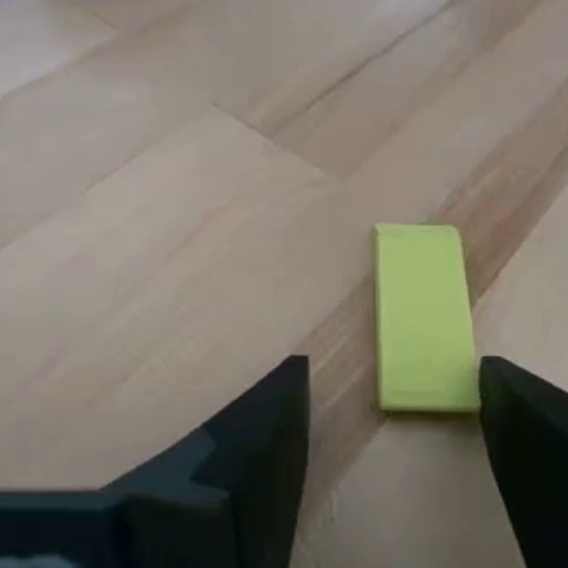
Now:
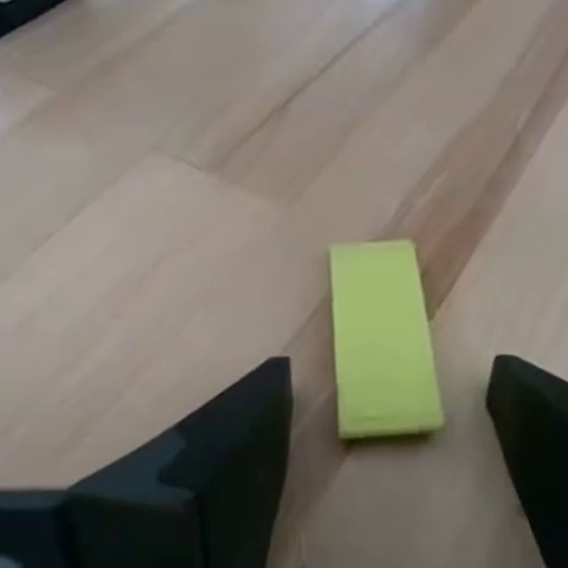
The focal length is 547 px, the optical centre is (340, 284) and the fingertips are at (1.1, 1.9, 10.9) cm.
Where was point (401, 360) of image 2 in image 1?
[441, 341]
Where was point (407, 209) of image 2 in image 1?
[458, 197]
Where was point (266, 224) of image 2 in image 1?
[319, 196]
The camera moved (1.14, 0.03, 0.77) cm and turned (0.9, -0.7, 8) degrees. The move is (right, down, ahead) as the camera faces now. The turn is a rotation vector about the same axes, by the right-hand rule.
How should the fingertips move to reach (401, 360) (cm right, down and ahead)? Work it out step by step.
In image 1: (441, 341)
Lens distortion: small
Corrected for the turn = (441, 341) rotated by (-0.9, 0.7, -8) degrees = (456, 335)
Shift in x = 456 - 401 = 55 px
Pixels from centre = 456 - 340 = 116 px
Depth = (focal length * move right - pixels from centre * move ahead) / shift = (547 * 1.14 - 116 * 0.77) / 55 = (623.58 - 89.32) / 55 = 534.26 / 55 = 9.7 cm
Right of the camera = (x - centre x) * depth / focal length = (401 - 340) * 9.7 / 547 = 1.1 cm
Down from the camera = (y - centre y) * depth / focal length = (360 - 284) * 9.7 / 547 = 1.3 cm
Offset = (right, down, depth) - fingertips = (1.1, 1.3, 9.7) - (1.1, 1.9, 10.9) = (0.0, -0.6, -1.2) cm
Between the fingers? yes
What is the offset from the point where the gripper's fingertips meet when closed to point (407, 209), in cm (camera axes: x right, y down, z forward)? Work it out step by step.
In image 1: (458, 197)
Lens distortion: small
Corrected for the turn = (458, 197) rotated by (-0.9, 0.7, -8) degrees = (452, 190)
Shift in x = 452 - 407 = 45 px
Pixels from centre = 452 - 340 = 112 px
Depth = (focal length * move right - pixels from centre * move ahead) / shift = (547 * 1.14 - 112 * 0.77) / 45 = (623.58 - 86.24) / 45 = 537.34 / 45 = 11.9 cm
Right of the camera = (x - centre x) * depth / focal length = (407 - 340) * 11.9 / 547 = 1.5 cm
Down from the camera = (y - centre y) * depth / focal length = (209 - 284) * 11.9 / 547 = -1.6 cm
Offset = (right, down, depth) - fingertips = (1.5, -1.6, 11.9) - (1.1, 1.9, 10.9) = (0.4, -3.5, 1.0) cm
Between the fingers? no
